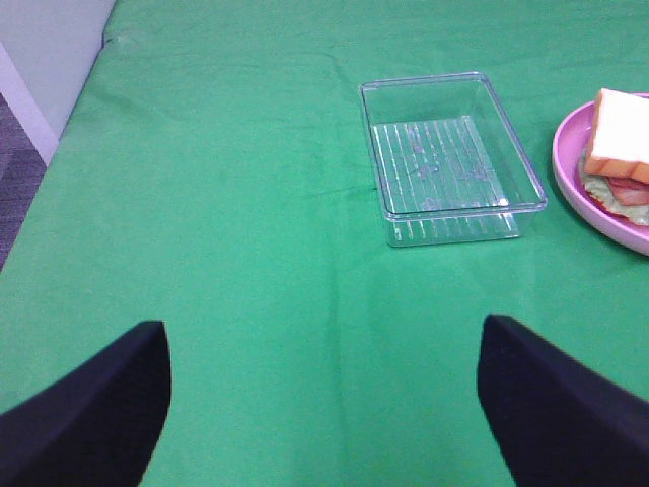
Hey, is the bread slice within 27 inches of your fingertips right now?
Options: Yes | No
Yes
